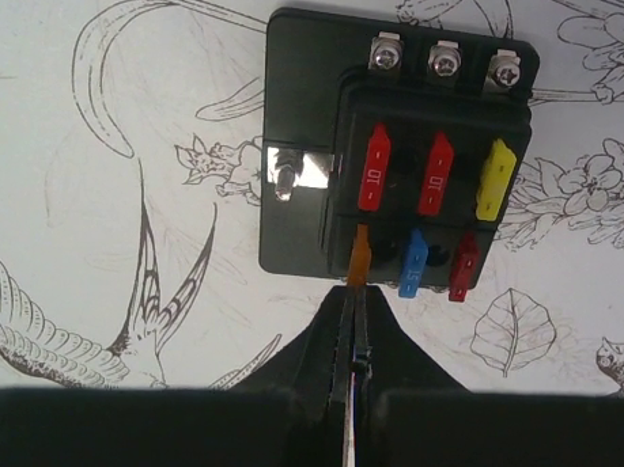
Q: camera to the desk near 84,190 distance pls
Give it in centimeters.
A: 17.2 centimeters
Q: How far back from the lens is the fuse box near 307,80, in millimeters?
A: 140 millimeters
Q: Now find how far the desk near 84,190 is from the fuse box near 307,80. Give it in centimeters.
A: 8.1 centimeters
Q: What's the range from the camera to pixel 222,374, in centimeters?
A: 22.4 centimeters
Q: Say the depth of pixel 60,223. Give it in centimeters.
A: 18.1 centimeters
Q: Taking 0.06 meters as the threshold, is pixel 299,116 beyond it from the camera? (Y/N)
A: Y
